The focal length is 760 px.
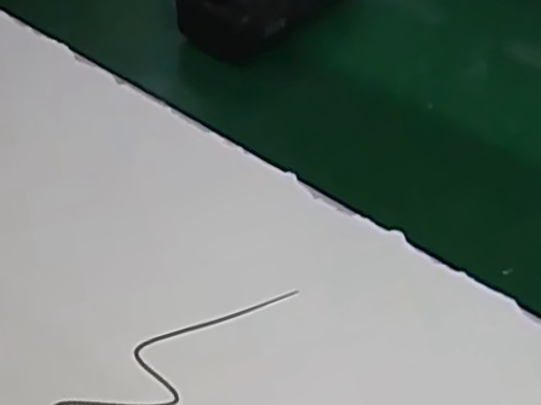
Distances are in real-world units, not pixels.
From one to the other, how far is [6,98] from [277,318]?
171mm

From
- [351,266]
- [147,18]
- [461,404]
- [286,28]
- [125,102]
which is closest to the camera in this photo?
[461,404]

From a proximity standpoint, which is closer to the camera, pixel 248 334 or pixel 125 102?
pixel 248 334

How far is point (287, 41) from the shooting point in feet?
1.279

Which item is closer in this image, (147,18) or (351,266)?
(351,266)

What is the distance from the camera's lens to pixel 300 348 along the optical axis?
0.250m

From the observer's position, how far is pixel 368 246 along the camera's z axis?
0.884ft

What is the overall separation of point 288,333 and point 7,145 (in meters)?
0.173

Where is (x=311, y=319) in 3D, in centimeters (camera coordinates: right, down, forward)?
(1.4, 3.9, 25.5)

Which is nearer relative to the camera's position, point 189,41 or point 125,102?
point 125,102

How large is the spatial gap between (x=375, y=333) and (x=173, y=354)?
67mm

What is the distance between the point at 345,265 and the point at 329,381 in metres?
0.042

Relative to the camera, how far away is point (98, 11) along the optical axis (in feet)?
3.399

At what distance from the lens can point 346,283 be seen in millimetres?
262

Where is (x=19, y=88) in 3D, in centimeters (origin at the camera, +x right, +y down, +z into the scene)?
(-11.3, -5.1, 34.0)

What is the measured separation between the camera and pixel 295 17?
0.389 metres

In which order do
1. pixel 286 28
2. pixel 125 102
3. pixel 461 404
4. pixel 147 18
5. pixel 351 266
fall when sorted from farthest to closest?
1. pixel 147 18
2. pixel 286 28
3. pixel 125 102
4. pixel 351 266
5. pixel 461 404

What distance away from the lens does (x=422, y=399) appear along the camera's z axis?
0.792 ft

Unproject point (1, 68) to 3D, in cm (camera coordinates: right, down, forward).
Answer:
(-12.2, -6.1, 34.2)

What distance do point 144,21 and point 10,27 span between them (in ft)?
2.412

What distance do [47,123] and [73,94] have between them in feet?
0.061

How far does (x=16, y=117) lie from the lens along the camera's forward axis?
1.126 ft

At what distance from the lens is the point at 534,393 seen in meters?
0.240
